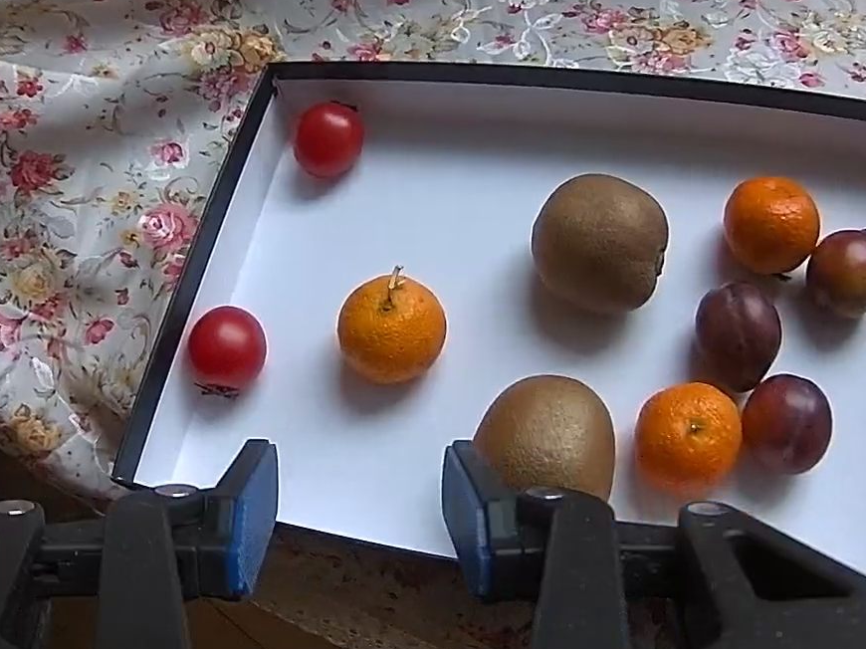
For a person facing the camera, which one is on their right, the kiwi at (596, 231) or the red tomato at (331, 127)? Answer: The red tomato.
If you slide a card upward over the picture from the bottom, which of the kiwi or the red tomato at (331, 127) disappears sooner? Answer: The kiwi.
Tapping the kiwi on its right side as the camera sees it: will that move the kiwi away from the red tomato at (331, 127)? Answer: No.
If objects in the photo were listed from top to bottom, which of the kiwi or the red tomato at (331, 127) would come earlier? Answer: The red tomato.
